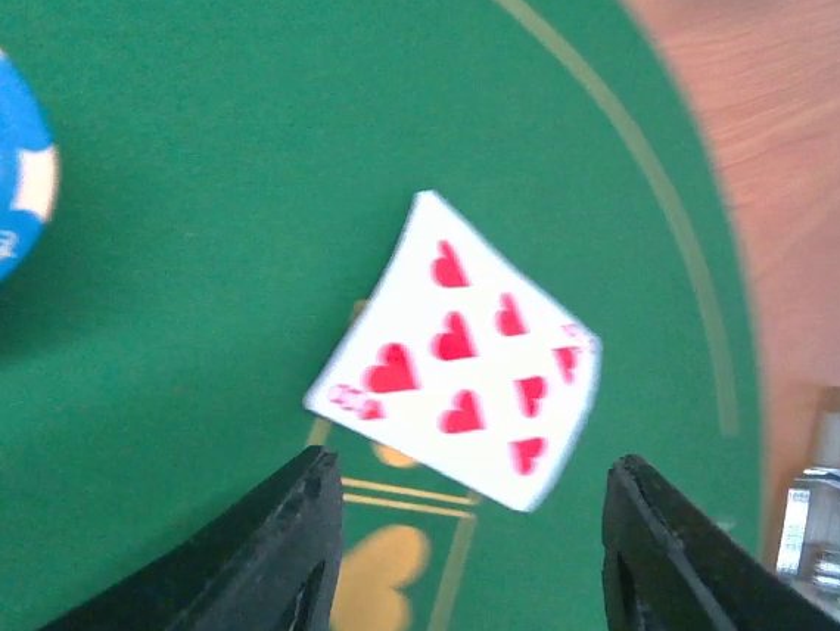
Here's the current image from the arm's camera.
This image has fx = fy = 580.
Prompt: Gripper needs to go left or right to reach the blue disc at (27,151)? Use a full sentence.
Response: Relative to the end effector, the blue disc at (27,151) falls on the left.

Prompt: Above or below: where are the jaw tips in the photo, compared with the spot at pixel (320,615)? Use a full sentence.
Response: In the photo, the jaw tips are above the spot at pixel (320,615).

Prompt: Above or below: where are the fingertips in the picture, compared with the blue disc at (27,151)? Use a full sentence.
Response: The fingertips appear below the blue disc at (27,151) in the picture.

